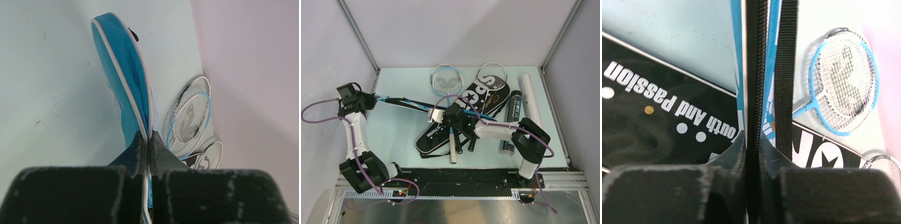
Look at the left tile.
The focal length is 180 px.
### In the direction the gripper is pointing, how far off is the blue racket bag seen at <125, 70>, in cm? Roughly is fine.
Still 5 centimeters.

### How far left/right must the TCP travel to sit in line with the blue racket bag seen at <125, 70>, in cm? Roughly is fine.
Roughly 2 centimeters left.

